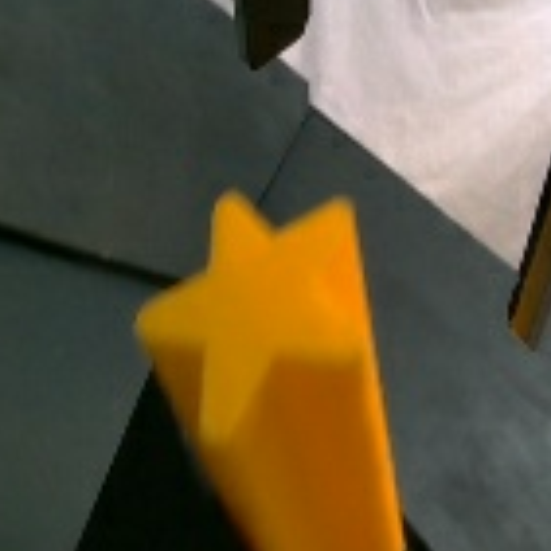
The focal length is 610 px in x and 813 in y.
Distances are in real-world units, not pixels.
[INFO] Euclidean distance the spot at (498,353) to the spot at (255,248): 0.348 m
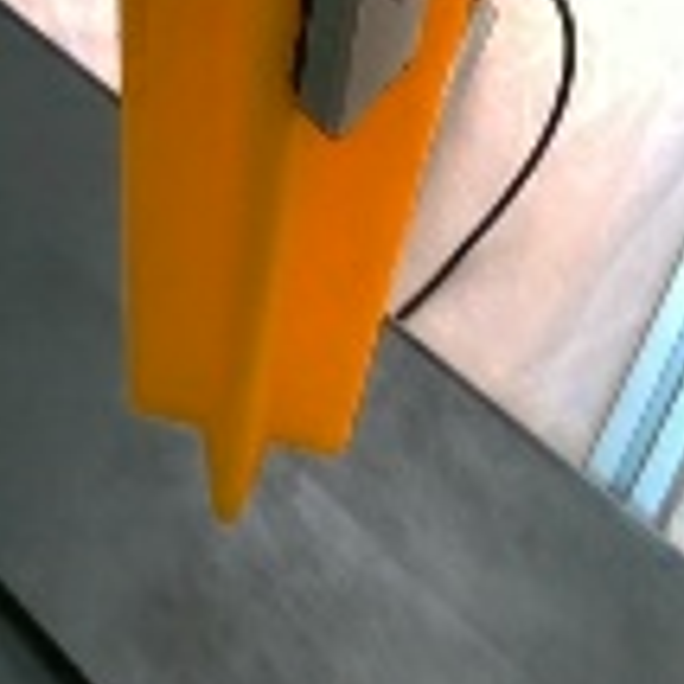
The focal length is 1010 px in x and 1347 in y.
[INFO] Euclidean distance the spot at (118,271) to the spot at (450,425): 0.175 m
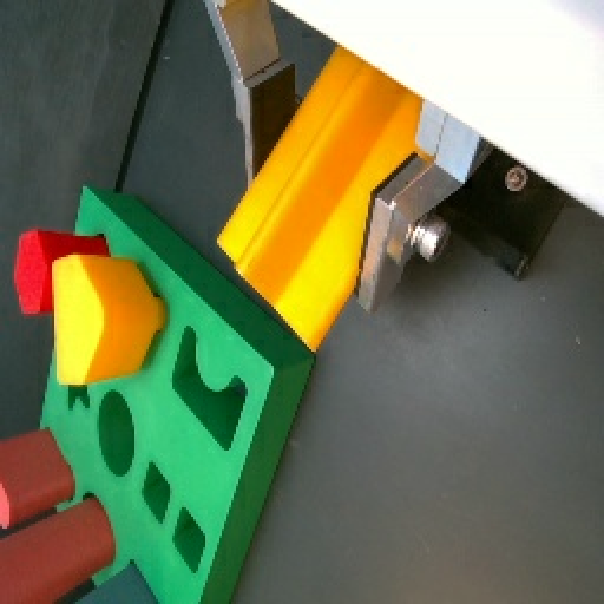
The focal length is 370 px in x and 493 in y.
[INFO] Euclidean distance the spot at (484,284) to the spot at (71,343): 0.253 m
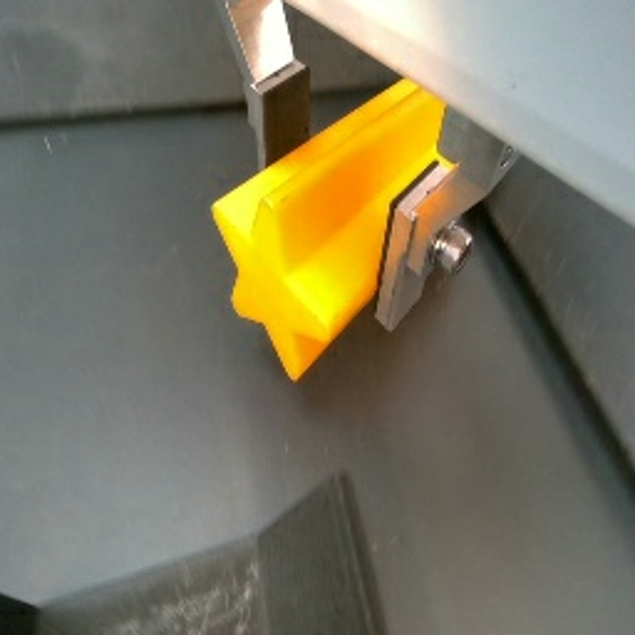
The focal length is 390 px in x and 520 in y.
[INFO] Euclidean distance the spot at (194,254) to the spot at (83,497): 0.098 m
